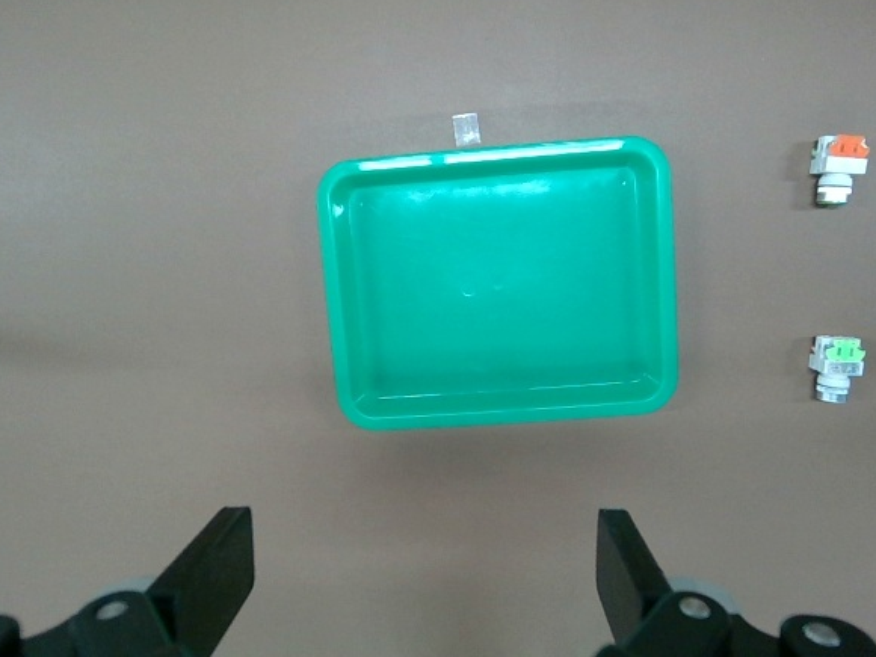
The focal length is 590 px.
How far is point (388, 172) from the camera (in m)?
0.557
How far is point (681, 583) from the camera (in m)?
0.625
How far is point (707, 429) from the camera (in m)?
0.602
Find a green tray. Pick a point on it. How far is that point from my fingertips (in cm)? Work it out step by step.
Where the fingertips would meet: pixel (427, 522), depth ≈ 16.4 cm
Green tray: pixel (346, 295), depth ≈ 56.6 cm
Ahead = object depth - fingertip depth = 56.6 - 16.4 = 40.2 cm
Right of the fingertips ≈ -10.3 cm
Down from the fingertips ≈ -6.8 cm
Total distance = √(ahead² + right² + down²) = √(40.2² + (-10.3)² + (-6.8)²) = 42.1 cm
